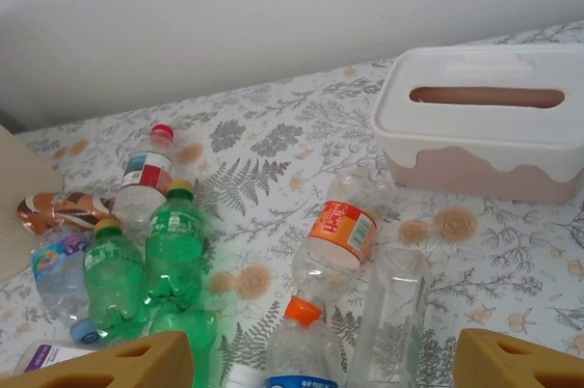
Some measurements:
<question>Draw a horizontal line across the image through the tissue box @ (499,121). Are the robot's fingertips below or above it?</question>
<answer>below</answer>
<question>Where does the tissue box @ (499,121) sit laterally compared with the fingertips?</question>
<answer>5.9 inches right</answer>
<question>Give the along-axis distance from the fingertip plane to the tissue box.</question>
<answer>10.7 inches</answer>
